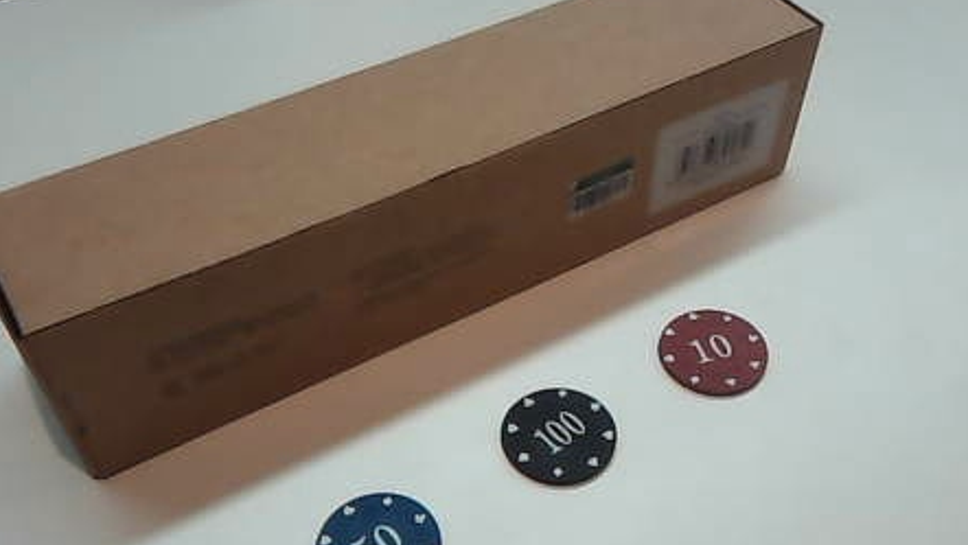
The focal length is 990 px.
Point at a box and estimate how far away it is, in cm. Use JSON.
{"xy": [379, 195], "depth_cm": 30.2}
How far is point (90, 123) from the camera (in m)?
0.426
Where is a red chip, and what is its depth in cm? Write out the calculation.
Position in the image: (710, 351)
Edges: (658, 353), (767, 353)
Apparent size = 767 − 658 = 109 px
Actual size ≈ 3.9 cm
Distance = focal length × actual size ÷ apparent size = 990 × 3.9 ÷ 109 = 35.4 cm
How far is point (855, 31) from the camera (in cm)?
47.3
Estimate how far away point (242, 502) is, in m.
0.312
